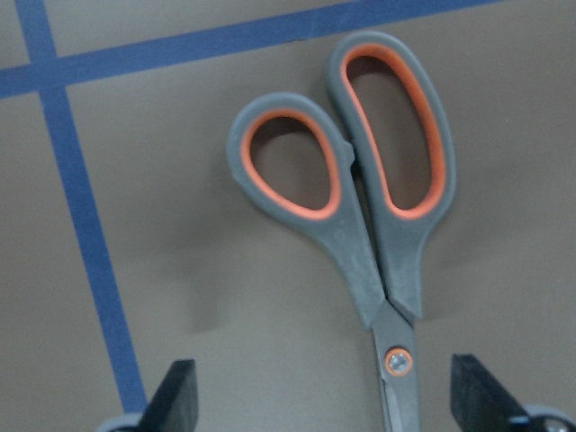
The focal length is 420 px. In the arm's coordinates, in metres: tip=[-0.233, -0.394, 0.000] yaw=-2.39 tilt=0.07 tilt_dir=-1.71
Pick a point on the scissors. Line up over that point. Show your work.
Scissors: pixel (389, 305)
Going straight down, the gripper lands at: (319, 360)
Error right in the picture: about 0.025 m
Error up in the picture: about 0.024 m
Picture right, in the arm's axes = (cos(yaw), sin(yaw)) = (cos(-2.39), sin(-2.39)) = (-0.731, -0.683)
Picture up, in the arm's axes = (-sin(yaw), cos(yaw)) = (0.683, -0.731)
Move = error right * picture right + error up * picture up = 0.025 * (-0.731, -0.683) + 0.024 * (0.683, -0.731) = (-0.002, -0.035) m
New position = tip + move = (-0.233, -0.394) + (-0.002, -0.035) = (-0.235, -0.429) m
Distance to move = sqrt((-0.002)^2 + (-0.035)^2) = 0.035 m
Lined up already (within 0.02 m)? 0.035 >= 0.02, so no
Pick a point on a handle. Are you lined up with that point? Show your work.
Handle: pixel (402, 229)
Going straight down, the gripper lands at: (319, 360)
Error right in the picture: about 0.030 m
Error up in the picture: about 0.053 m
Picture right, in the arm's axes = (cos(yaw), sin(yaw)) = (cos(-2.39), sin(-2.39)) = (-0.731, -0.683)
Picture up, in the arm's axes = (-sin(yaw), cos(yaw)) = (0.683, -0.731)
Move = error right * picture right + error up * picture up = 0.030 * (-0.731, -0.683) + 0.053 * (0.683, -0.731) = (0.014, -0.059) m
New position = tip + move = (-0.233, -0.394) + (0.014, -0.059) = (-0.219, -0.453) m
Distance to move = sqrt(0.014^2 + (-0.059)^2) = 0.061 m
Lined up (within 0.02 m)? 0.061 >= 0.02, so no
